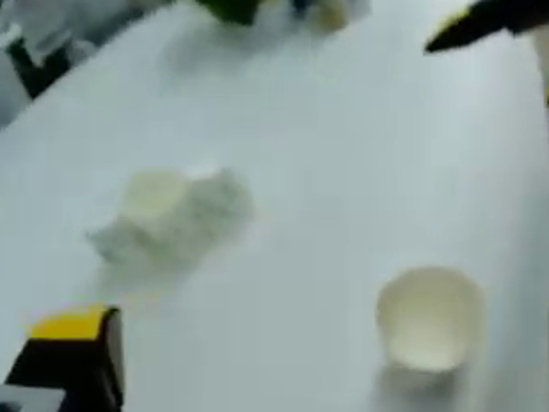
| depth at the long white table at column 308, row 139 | 510 mm |
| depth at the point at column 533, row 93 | 461 mm |
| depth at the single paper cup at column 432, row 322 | 215 mm |
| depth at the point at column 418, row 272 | 238 mm |
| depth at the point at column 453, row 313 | 214 mm |
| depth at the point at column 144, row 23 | 1121 mm |
